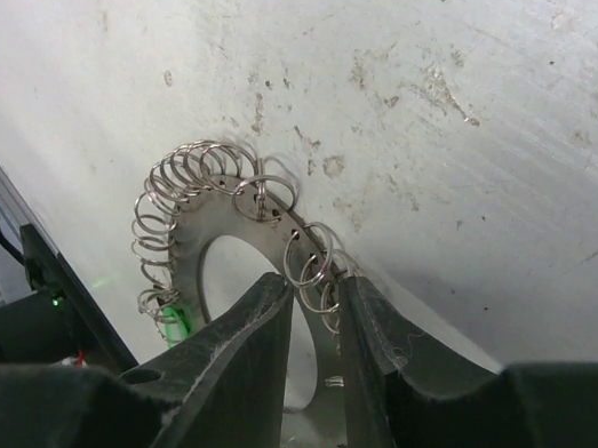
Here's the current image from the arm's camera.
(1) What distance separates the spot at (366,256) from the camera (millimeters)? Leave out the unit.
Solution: 163
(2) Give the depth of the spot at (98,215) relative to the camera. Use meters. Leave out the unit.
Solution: 0.338
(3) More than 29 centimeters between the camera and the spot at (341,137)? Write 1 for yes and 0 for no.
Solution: 0
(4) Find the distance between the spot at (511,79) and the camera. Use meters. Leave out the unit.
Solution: 0.110
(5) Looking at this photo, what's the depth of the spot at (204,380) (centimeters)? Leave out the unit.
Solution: 6.9
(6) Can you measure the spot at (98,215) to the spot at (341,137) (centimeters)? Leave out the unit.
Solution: 23.6
